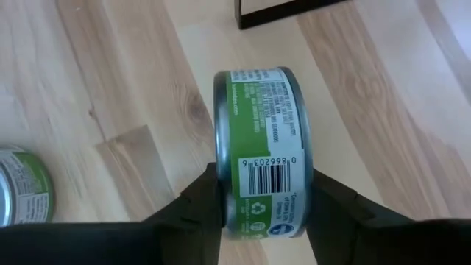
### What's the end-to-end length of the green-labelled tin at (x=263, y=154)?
2.7 inches

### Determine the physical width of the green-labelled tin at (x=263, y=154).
1.3 inches

